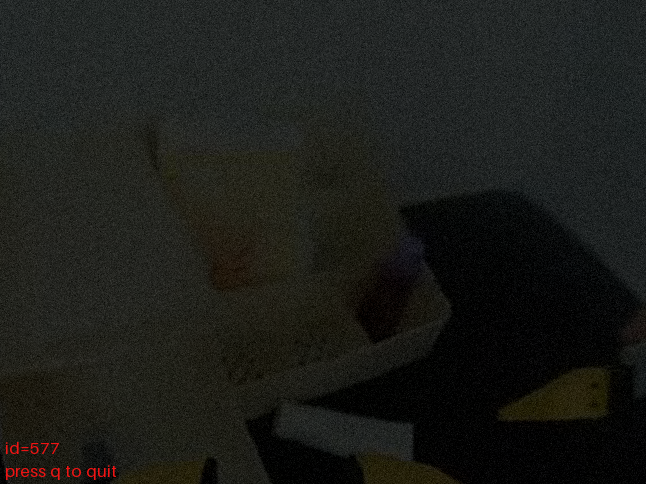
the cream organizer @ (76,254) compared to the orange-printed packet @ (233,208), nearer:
The cream organizer
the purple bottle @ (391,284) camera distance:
39.9 cm
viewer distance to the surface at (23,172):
29.6 cm
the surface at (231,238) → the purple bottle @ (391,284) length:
13.7 cm
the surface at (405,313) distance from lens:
42.3 cm
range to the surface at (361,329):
42.7 cm
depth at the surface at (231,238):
37.7 cm
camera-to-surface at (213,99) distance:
40.9 cm
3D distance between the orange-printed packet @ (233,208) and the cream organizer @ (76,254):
14.6 cm
